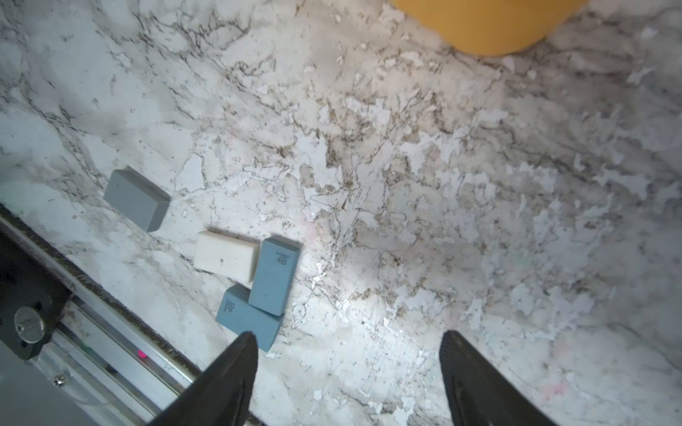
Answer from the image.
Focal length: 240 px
Query: An arrow drawn on the photo from the grey eraser at (x=133, y=196) to the blue-grey eraser at (x=240, y=317) points which way horizontally, left or right?
[1] left
[2] right
Result: [2]
Query: If the arms must not cross, with one working from the image's left and the other from its right, which object goes to the right arm, the grey eraser at (x=133, y=196) or the blue-grey eraser at (x=240, y=317)?
[1] the grey eraser
[2] the blue-grey eraser
Result: [2]
Query: If the items were listed from top to bottom as they appear in the image, would the blue-grey eraser at (x=240, y=317) come before the grey eraser at (x=133, y=196)?
[1] no
[2] yes
Result: [1]
